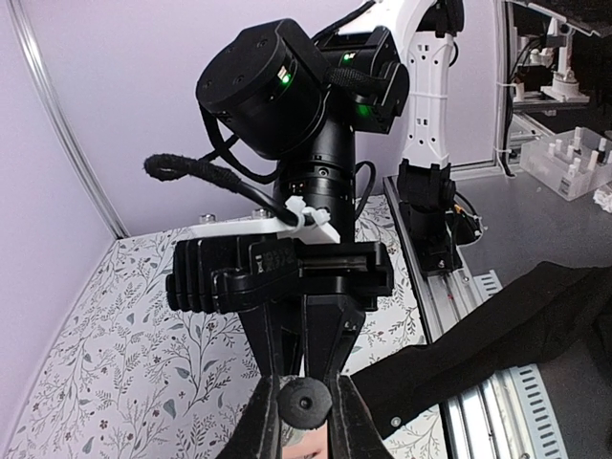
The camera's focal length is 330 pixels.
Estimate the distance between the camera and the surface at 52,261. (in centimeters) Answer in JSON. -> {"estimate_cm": 58.7}
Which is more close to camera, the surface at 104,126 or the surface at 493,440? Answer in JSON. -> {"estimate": "surface at 493,440"}
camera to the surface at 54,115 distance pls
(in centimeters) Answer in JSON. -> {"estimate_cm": 61.1}
